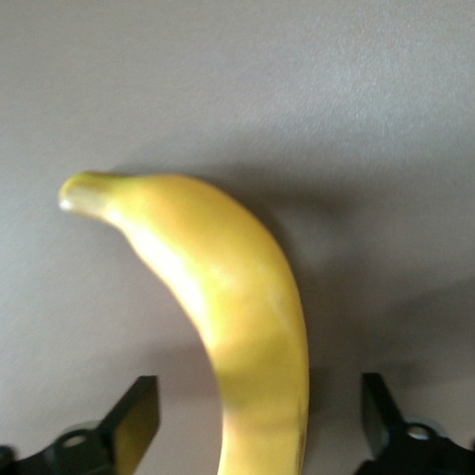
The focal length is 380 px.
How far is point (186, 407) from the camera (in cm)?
17.3
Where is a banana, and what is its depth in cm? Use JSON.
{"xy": [235, 297], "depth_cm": 12.7}
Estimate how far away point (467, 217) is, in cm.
14.4
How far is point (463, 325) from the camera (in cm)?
15.4
